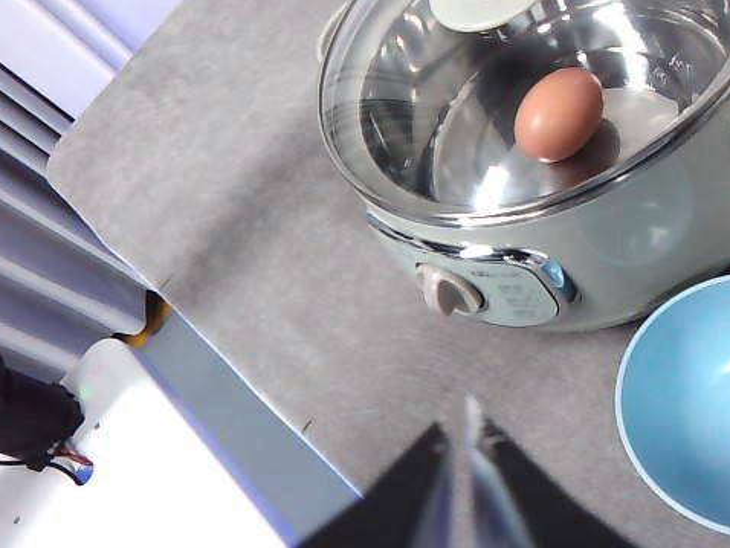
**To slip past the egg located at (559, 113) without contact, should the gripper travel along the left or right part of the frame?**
left

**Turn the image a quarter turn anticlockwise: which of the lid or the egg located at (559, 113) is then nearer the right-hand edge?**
the egg

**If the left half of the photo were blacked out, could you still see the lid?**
yes

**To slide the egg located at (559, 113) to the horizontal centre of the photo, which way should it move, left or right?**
left

